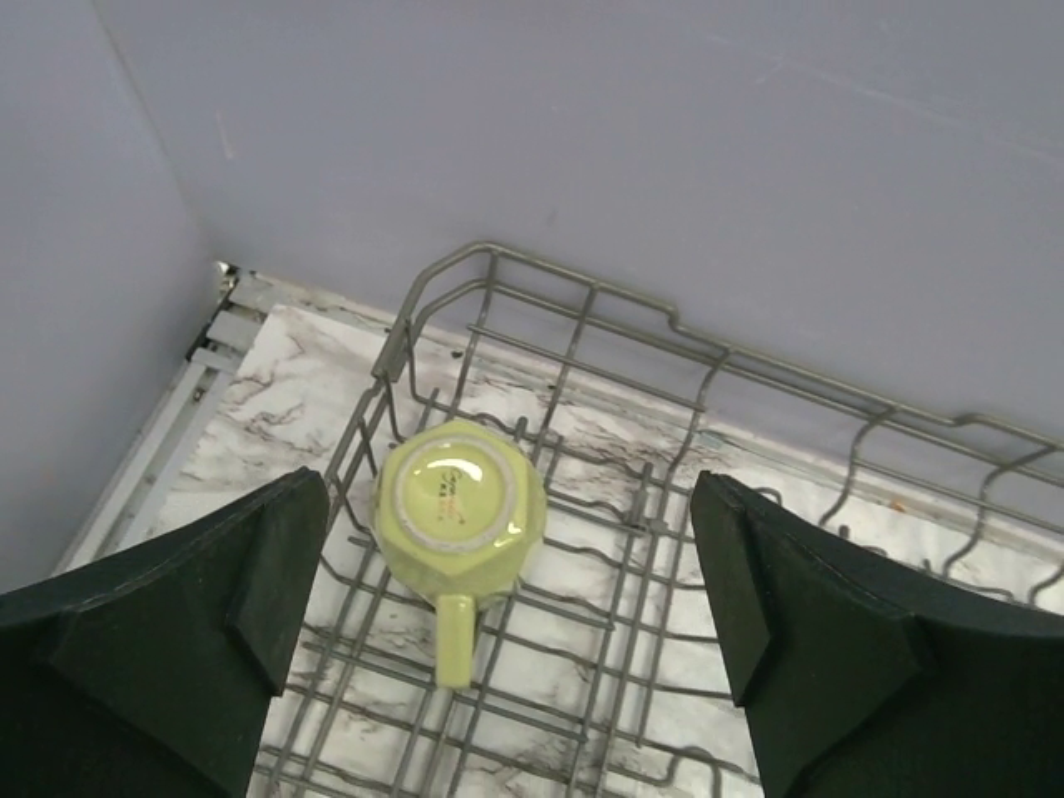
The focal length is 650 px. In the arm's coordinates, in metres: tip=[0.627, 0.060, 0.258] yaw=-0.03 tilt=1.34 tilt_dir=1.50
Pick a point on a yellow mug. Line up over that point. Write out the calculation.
Yellow mug: pixel (459, 522)
Going straight down, the gripper lands at: (465, 597)
Error right in the image ≈ -0.005 m
Error up in the image ≈ 0.025 m
Image right, in the arm's axes = (cos(yaw), sin(yaw)) = (cos(-0.03), sin(-0.03)) = (1.000, -0.030)
Image up, in the arm's axes = (-sin(yaw), cos(yaw)) = (0.030, 1.000)
Move = error right × image right + error up × image up = -0.005 × (1.000, -0.030) + 0.025 × (0.030, 1.000) = (-0.004, 0.025) m
New position = tip + move = (0.627, 0.060) + (-0.004, 0.025) = (0.623, 0.085) m
Length of the move = √((-0.004)² + 0.025²) = 0.025 m
Lined up to begin with (within 0.02 m)? 0.025 ≥ 0.02, so no
